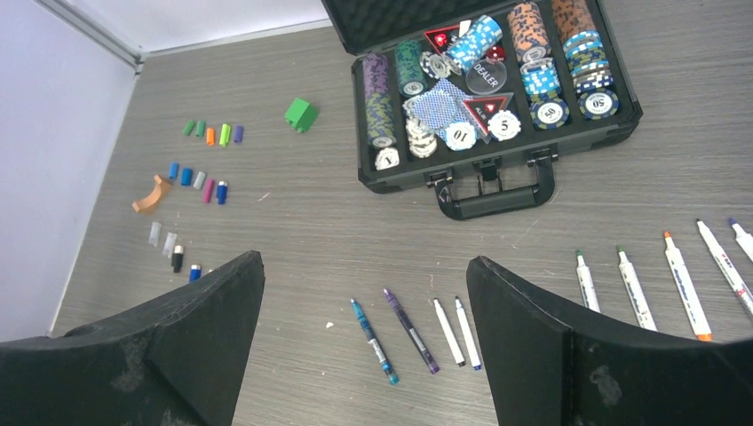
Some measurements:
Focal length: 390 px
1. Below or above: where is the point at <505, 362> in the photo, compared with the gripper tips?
In the photo, the point at <505, 362> is below the gripper tips.
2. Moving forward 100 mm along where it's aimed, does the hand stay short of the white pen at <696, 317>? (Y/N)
N
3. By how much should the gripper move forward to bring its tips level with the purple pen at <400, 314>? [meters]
0.137 m forward.
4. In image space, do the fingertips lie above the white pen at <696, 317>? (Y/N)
Y.
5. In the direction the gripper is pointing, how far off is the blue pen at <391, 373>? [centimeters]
About 7.4 cm.
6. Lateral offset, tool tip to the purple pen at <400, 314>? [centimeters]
Just about 4.0 cm to the right.
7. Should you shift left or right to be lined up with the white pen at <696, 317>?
Confirmed: right.
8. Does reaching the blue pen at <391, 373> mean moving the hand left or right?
From what I can see, right.
